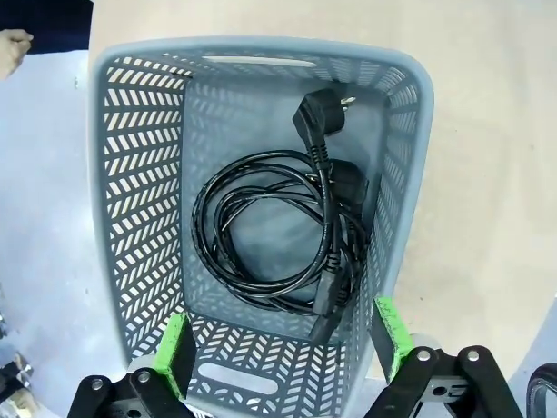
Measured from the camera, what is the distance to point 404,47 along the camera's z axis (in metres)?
0.253

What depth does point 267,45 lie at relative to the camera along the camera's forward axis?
0.164 meters

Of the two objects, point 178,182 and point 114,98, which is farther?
point 178,182

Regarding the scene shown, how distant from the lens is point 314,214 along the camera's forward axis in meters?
0.302

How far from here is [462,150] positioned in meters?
0.267

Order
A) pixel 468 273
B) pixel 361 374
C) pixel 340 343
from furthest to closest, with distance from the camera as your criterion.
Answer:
pixel 340 343 > pixel 468 273 > pixel 361 374

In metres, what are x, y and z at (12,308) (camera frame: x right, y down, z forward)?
(-2.360, 0.875, 2.124)

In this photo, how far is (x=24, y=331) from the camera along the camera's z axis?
2174 mm

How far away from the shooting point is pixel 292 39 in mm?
160

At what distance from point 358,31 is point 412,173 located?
16.7 cm

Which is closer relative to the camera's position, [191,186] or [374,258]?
[374,258]

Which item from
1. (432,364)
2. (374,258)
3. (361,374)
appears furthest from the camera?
(374,258)

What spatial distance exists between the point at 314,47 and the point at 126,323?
0.917 feet

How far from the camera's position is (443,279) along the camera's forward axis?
0.308 m

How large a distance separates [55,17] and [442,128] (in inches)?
29.04

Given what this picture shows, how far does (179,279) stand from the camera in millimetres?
368

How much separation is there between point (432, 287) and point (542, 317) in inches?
6.63

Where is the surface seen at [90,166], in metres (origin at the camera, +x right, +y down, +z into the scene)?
(-0.140, -0.032, 0.216)

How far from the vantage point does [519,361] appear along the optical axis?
31.2 cm

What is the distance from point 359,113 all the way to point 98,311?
2012 millimetres

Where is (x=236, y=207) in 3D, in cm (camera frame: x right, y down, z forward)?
(-4.2, -0.1, 32.7)

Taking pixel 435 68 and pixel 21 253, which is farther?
pixel 21 253

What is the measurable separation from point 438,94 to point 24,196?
2190mm
